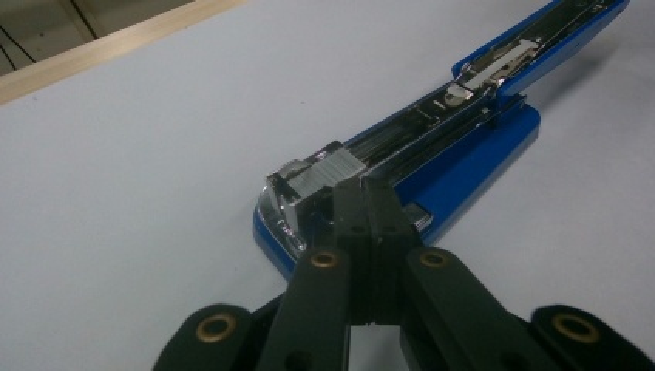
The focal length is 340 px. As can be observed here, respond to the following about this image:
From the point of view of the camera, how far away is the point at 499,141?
0.473 ft

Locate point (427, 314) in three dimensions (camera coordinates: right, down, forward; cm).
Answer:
(1.8, 2.3, 6.1)

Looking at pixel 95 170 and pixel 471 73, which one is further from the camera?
pixel 95 170

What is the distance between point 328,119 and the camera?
0.582ft

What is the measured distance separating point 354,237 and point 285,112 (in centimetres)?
12.5

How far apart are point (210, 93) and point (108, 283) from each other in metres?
0.119

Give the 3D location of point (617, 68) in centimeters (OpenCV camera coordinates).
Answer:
(16.3, -6.6, 18.7)

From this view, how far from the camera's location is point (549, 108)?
0.170 metres

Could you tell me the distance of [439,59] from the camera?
205 millimetres

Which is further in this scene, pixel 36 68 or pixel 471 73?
pixel 36 68

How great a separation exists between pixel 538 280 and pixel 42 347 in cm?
17.2

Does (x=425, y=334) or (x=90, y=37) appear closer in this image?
(x=425, y=334)

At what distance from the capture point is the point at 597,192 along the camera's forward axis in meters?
0.137

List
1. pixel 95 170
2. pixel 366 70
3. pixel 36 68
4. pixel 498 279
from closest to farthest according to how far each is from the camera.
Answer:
pixel 498 279 → pixel 95 170 → pixel 366 70 → pixel 36 68

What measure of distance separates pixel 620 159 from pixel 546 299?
0.270ft

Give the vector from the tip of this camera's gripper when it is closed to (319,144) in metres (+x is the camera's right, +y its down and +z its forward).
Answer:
(-0.014, -0.028, 0.053)

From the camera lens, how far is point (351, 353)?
106 mm

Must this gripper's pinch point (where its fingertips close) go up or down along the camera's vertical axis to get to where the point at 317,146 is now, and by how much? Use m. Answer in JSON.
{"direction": "up", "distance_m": 0.027}

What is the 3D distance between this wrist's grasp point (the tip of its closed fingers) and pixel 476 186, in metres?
0.053

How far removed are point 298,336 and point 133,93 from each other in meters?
0.208

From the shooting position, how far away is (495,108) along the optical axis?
14.0 centimetres

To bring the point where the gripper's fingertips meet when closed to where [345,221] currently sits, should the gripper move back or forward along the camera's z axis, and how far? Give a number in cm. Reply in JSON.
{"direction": "back", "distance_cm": 3.5}

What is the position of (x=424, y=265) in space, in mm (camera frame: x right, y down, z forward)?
(20, 16, 69)

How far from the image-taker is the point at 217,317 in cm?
6.0

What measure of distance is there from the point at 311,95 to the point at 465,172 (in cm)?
9.9

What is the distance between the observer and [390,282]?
0.249 ft

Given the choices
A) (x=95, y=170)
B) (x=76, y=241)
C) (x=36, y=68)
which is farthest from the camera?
(x=36, y=68)
